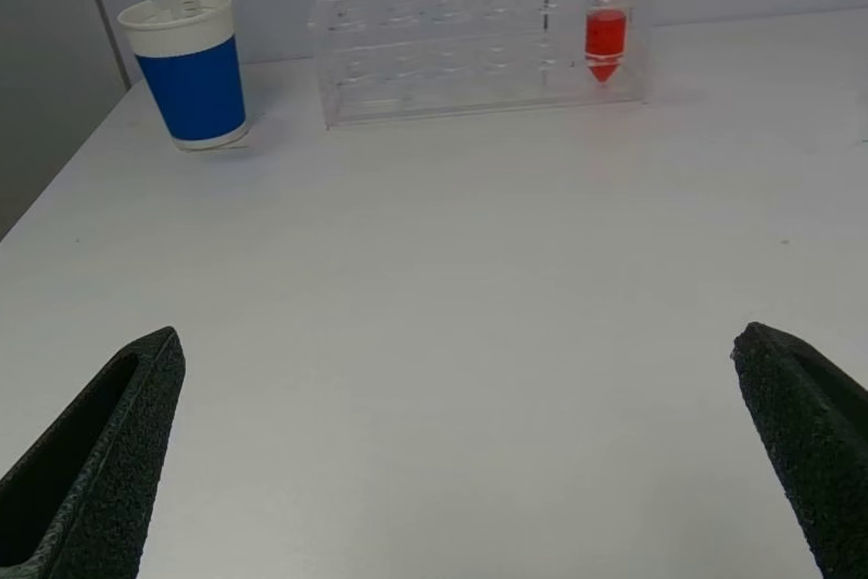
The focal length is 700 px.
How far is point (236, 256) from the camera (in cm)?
40.2
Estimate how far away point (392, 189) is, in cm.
44.4
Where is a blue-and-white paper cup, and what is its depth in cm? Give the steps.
Position in the image: (193, 67)
Endpoints: (146, 79), (239, 65)
Size in pixels = √((239 − 146)² + (79 − 65)²) = 94 px
Real size ≈ 6.4 cm
Depth = focal length × real size ÷ size in pixels = 700 × 6.4 ÷ 94 = 47.7 cm
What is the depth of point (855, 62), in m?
0.520
